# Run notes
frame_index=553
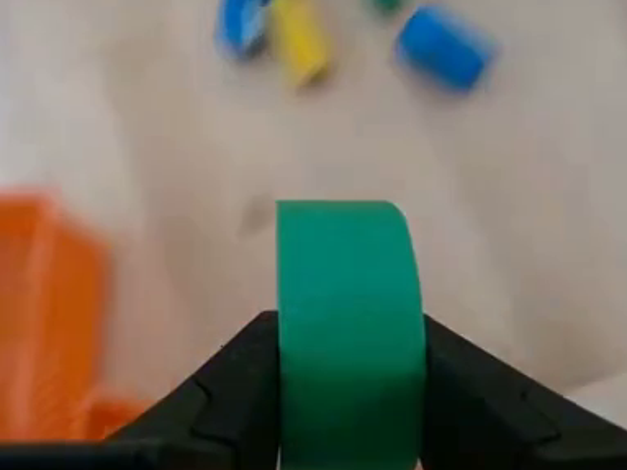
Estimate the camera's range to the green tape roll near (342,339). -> Roughly 0.084 metres from the viewpoint.
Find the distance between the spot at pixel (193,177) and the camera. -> 0.260 metres from the camera.
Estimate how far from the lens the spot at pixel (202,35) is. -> 0.271 metres, roughly.
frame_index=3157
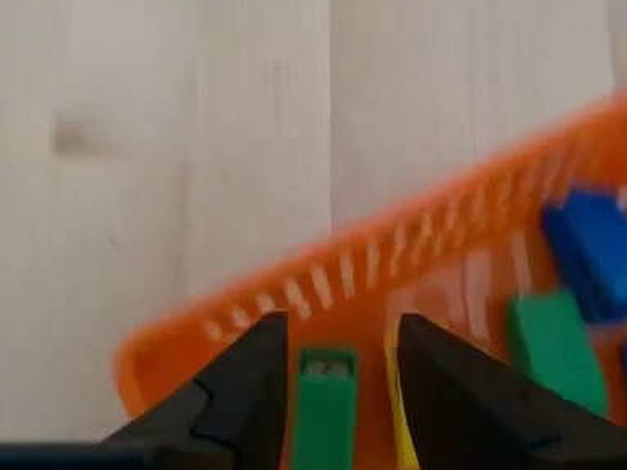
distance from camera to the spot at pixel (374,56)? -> Its depth is about 0.183 metres.
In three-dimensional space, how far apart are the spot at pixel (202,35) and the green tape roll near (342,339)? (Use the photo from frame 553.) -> Best guess: 0.229 metres.
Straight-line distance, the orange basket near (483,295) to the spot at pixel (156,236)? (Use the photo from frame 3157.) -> Best guess: 0.106 metres.
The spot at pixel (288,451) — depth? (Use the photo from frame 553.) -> Looks like 0.085 metres.
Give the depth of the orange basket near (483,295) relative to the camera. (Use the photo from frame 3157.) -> Roughly 0.166 metres.
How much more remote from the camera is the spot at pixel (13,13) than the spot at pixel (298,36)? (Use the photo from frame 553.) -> Looks like 0.063 metres.
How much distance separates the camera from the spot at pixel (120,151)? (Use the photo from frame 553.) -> I'd say 0.272 metres.
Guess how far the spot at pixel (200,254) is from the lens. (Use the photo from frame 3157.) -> Approximately 0.171 metres.
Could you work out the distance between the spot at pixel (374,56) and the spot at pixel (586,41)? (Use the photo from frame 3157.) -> They're about 0.072 metres apart.
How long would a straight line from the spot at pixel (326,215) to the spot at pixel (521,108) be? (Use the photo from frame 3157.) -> Around 0.074 metres.
